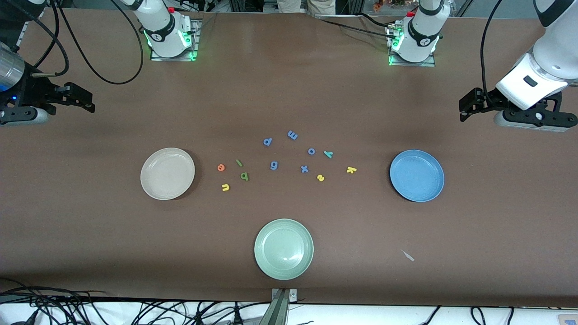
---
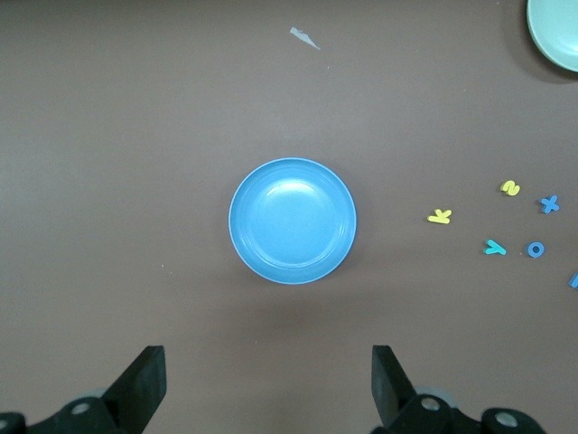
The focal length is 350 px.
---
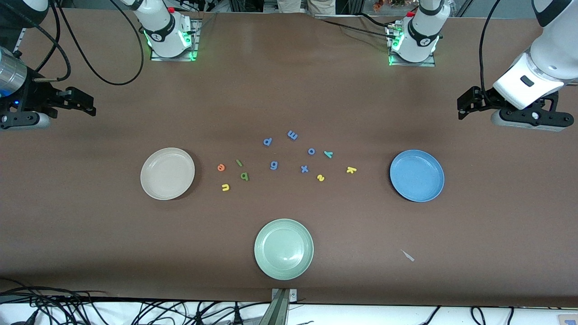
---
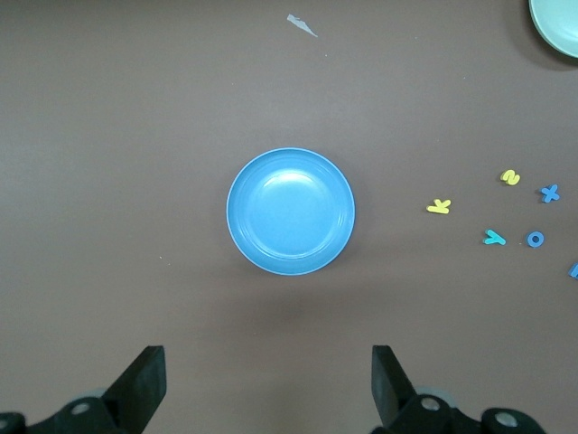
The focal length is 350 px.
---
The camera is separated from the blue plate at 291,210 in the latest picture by 55.5 cm.
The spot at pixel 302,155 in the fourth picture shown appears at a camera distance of 53.4 cm.
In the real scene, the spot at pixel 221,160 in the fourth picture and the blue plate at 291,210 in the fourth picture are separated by 13.8 cm, point to point.
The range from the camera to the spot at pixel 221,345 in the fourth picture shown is 59.4 cm.
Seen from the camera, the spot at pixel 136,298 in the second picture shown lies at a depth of 58.9 cm.
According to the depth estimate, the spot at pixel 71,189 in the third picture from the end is 57.5 cm from the camera.
